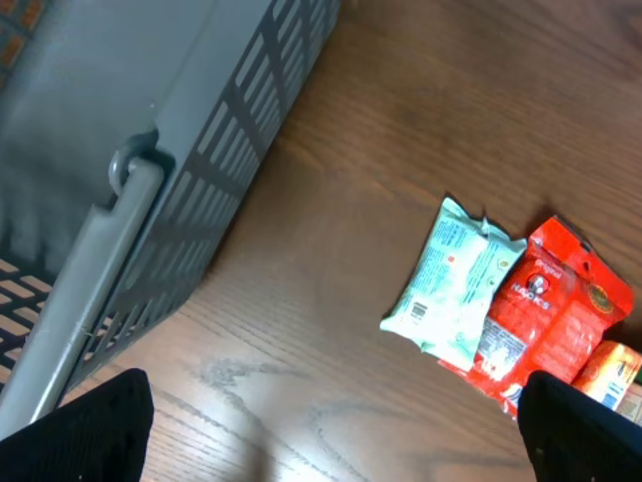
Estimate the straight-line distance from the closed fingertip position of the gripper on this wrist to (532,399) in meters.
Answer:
0.043

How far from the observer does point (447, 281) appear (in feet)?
1.230

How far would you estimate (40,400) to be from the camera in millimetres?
132

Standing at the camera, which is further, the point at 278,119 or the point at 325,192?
the point at 325,192

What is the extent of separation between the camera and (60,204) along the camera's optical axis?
391mm

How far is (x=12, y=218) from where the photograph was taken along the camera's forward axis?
0.389 metres

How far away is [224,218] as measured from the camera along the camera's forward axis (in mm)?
340

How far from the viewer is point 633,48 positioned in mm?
404

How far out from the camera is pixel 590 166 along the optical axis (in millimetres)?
401

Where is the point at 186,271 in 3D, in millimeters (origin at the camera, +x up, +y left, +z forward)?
(-21, 93, 305)

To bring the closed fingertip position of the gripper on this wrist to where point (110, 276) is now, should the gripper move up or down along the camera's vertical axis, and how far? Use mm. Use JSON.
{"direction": "up", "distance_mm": 23}

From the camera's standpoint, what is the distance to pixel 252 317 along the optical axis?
409mm

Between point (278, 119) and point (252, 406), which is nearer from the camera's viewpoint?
point (278, 119)

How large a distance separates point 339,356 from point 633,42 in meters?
0.410

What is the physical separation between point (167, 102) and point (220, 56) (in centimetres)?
2.2

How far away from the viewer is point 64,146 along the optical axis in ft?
1.287

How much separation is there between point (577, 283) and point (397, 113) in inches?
8.66

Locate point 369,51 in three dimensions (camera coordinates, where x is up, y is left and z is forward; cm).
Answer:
(18.1, -4.7, 41.3)

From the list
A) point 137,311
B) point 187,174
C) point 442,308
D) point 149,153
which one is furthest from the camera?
point 442,308

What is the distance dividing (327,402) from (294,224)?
0.552 feet

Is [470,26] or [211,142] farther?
[470,26]

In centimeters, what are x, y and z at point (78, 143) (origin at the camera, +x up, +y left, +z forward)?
(8.7, 21.7, 39.2)

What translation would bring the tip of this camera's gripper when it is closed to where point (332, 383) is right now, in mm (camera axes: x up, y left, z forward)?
(-99, -9, 309)

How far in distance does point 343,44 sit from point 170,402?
1.231ft

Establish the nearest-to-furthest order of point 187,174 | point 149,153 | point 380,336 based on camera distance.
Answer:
point 149,153
point 187,174
point 380,336

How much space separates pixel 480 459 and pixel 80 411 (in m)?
0.411

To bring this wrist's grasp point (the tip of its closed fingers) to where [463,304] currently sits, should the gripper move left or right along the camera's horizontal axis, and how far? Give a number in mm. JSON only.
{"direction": "right", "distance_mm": 121}
